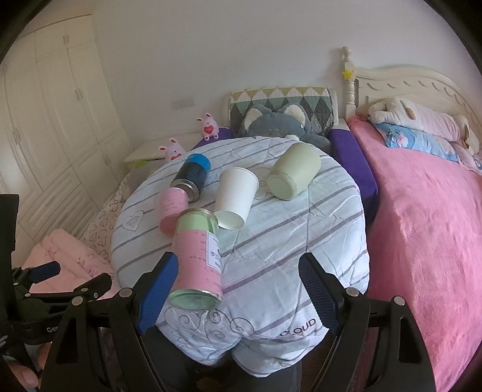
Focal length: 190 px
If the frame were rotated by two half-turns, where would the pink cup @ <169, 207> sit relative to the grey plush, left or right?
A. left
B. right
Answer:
A
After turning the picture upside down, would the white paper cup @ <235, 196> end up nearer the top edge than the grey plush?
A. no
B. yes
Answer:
B
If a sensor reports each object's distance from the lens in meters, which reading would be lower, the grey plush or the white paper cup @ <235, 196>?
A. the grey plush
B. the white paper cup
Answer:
B
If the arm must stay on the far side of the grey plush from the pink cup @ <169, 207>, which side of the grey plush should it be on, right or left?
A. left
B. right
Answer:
B
